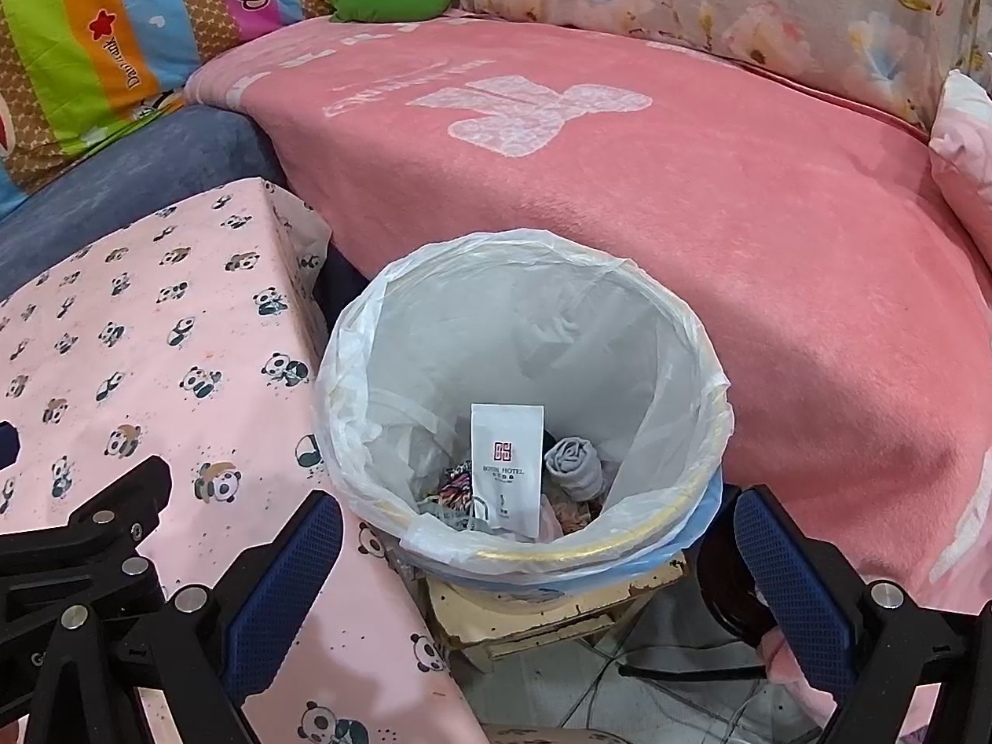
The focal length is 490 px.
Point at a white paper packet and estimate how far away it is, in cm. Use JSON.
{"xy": [508, 469], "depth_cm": 40.1}
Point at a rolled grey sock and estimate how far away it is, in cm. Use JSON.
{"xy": [575, 465], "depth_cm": 44.7}
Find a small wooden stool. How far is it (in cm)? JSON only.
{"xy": [554, 610], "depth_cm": 42.9}
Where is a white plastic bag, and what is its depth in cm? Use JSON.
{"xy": [381, 335], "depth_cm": 32.1}
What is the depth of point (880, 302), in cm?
32.1
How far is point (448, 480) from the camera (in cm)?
42.8
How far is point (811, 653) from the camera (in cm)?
6.6
